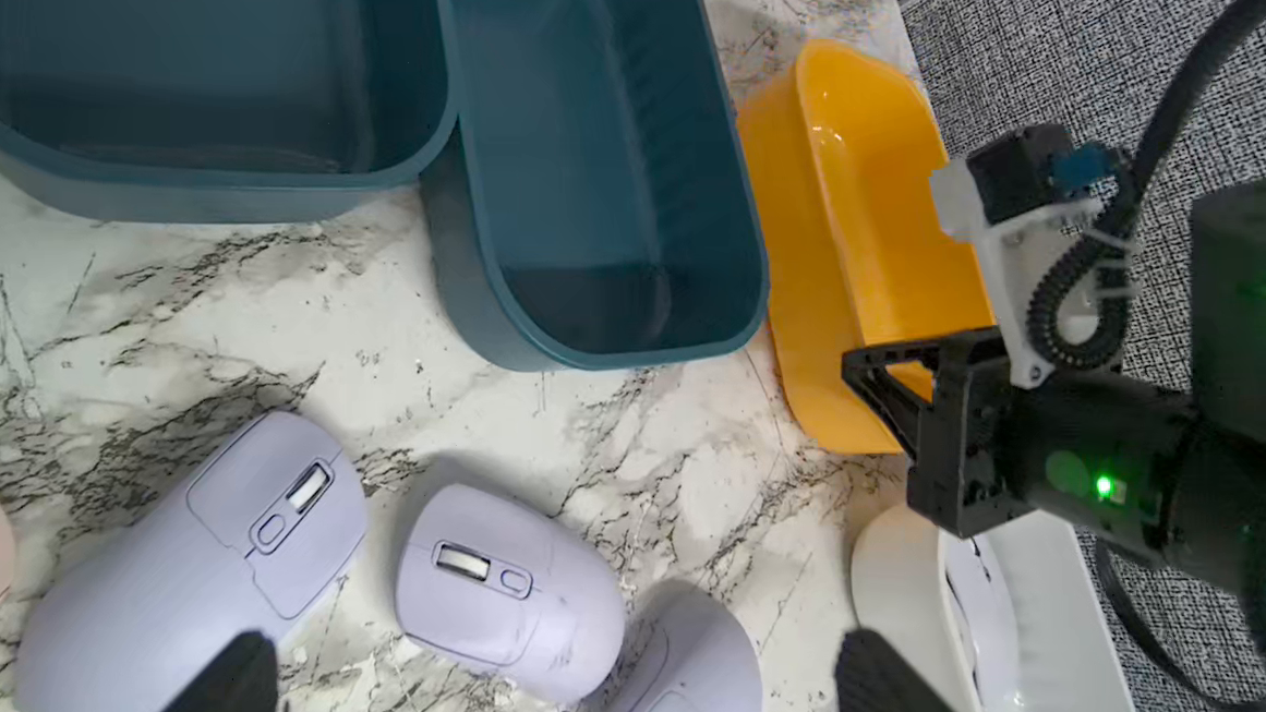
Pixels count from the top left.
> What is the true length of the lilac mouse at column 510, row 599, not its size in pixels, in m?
0.094m
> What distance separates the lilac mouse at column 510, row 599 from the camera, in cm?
26.7cm
